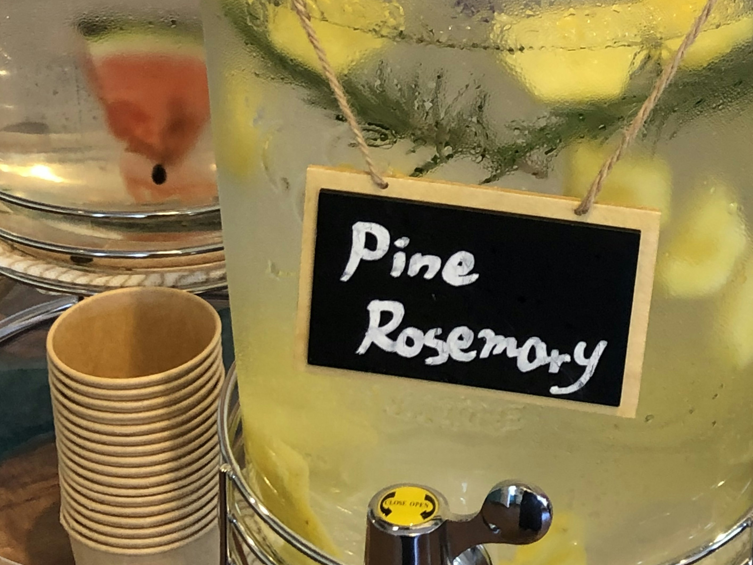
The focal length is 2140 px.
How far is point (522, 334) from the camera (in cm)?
71.9
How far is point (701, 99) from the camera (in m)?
0.72
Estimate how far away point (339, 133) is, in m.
0.73
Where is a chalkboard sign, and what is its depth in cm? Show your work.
Pixel: (475, 287)
Endpoints: (301, 260), (647, 317)
Span in the image = sqrt((647 - 301)**2 + (317 - 260)**2) = 351 px
Actual span ~ 11.7 cm
Depth = focal length * actual span / span in the image = 2140 * 11.7 / 351 = 71.3 cm
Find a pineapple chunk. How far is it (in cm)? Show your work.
Pixel: (573, 51)
Endpoints: (501, 57), (641, 46)
Span in the image = sqrt((641 - 501)**2 + (57 - 46)**2) = 140 px
Actual span ~ 4.6 cm
Depth = focal length * actual span / span in the image = 2140 * 4.6 / 140 = 70.3 cm
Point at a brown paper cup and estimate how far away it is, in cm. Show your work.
Pixel: (142, 412)
Endpoints: (53, 414), (217, 405)
Span in the image = sqrt((217 - 53)**2 + (414 - 405)**2) = 164 px
Actual span ~ 6.7 cm
Depth = focal length * actual span / span in the image = 2140 * 6.7 / 164 = 87.4 cm
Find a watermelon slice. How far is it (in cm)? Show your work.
Pixel: (150, 88)
Endpoints: (122, 21), (172, 194)
Span in the image = sqrt((172 - 122)**2 + (194 - 21)**2) = 180 px
Actual span ~ 8.2 cm
Depth = focal length * actual span / span in the image = 2140 * 8.2 / 180 = 97.5 cm
